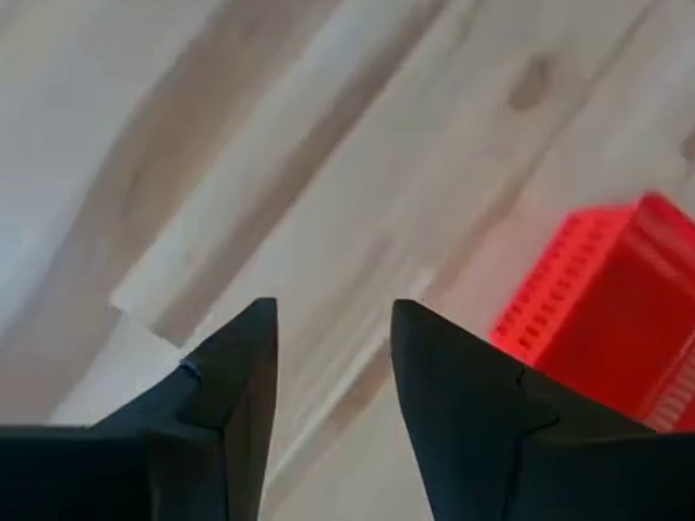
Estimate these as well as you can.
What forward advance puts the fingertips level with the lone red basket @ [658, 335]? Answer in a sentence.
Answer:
For the fingertips to be even with the lone red basket @ [658, 335], the arm must advance 18.9 cm.
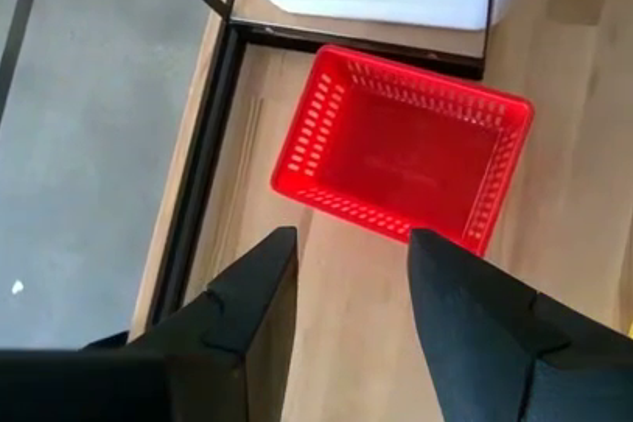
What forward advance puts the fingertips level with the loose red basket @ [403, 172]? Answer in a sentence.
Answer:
For the fingertips to be even with the loose red basket @ [403, 172], the arm must advance 26.8 cm.
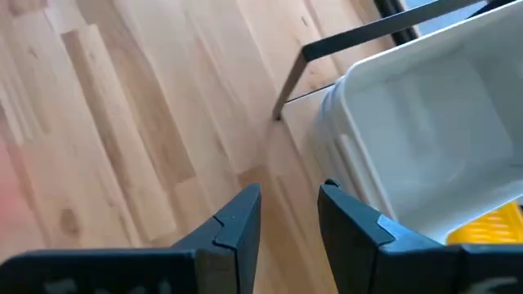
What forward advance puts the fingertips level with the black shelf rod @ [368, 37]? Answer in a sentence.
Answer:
For the fingertips to be even with the black shelf rod @ [368, 37], the arm must advance 9.9 cm.
